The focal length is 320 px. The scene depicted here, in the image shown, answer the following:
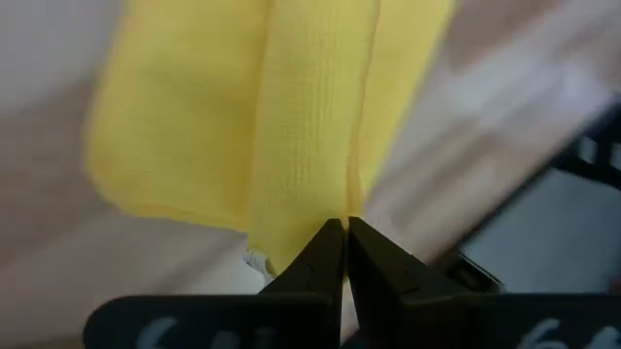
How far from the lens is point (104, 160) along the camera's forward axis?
0.117 metres

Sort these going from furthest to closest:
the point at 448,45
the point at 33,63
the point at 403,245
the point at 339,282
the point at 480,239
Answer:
the point at 480,239
the point at 403,245
the point at 448,45
the point at 33,63
the point at 339,282

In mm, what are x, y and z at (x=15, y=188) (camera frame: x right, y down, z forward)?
(-103, 4, 107)

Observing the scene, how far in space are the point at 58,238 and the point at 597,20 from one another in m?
0.402

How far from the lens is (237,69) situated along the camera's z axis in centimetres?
12.8

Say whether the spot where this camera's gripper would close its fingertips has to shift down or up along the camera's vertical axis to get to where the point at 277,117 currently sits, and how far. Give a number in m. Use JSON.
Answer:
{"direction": "up", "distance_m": 0.042}

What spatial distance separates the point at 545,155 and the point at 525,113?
0.254 ft

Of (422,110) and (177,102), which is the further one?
(422,110)

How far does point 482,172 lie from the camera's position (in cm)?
25.5

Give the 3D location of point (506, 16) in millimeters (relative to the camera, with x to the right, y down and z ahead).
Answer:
(126, -105, 203)

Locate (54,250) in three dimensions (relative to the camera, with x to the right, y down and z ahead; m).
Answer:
(-0.100, 0.028, 0.120)

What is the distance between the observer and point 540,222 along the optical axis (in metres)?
0.333

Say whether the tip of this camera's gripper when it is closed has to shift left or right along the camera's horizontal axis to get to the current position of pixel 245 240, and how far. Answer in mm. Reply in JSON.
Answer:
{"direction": "left", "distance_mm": 45}

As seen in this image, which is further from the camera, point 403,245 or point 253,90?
point 403,245

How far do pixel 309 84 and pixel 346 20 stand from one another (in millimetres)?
29

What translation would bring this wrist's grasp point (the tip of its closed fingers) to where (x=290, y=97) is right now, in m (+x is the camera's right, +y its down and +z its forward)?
(-0.019, -0.050, 0.011)

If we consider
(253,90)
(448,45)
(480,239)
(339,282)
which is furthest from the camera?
(480,239)

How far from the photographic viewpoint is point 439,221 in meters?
0.245

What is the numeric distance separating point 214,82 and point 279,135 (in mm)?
34

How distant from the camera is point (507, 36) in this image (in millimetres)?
212

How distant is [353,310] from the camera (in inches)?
8.94

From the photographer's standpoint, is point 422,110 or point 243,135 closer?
point 243,135

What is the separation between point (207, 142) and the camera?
5.23 inches

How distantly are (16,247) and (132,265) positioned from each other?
0.128 feet

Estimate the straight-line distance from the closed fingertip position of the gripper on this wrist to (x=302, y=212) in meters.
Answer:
0.021

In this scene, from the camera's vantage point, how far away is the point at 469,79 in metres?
0.206

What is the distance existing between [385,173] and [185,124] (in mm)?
120
